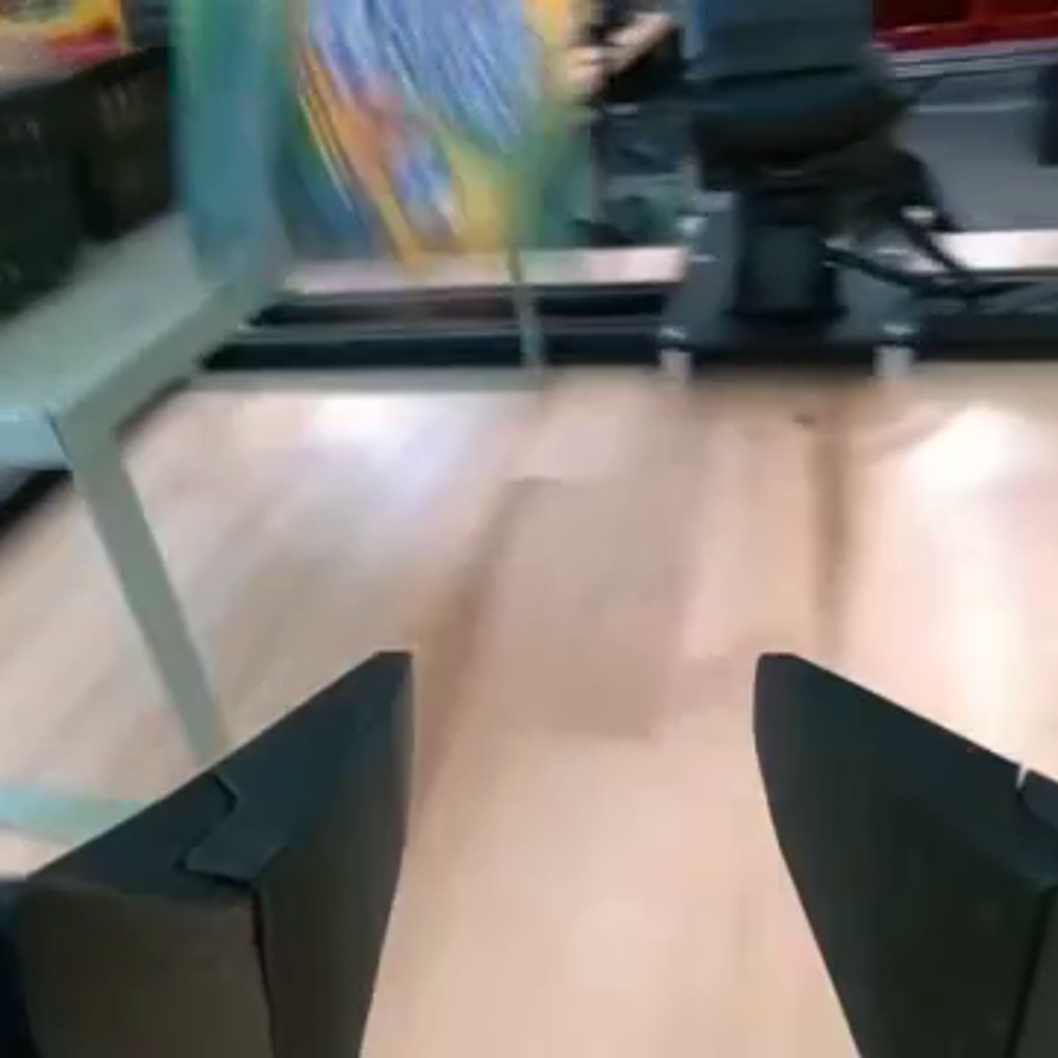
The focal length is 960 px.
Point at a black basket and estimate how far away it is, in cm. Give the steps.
Pixel: (116, 89)
Edges: (115, 61), (134, 224)
Apparent size = √((134 − 115)² + (224 − 61)²) = 164 px
Actual size ≈ 4.8 cm
Distance from the camera = focal length × actual size / apparent size = 960 × 4.8 / 164 = 28.1 cm
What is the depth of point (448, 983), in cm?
24.4
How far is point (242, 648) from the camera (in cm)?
37.2
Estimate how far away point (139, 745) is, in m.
0.337
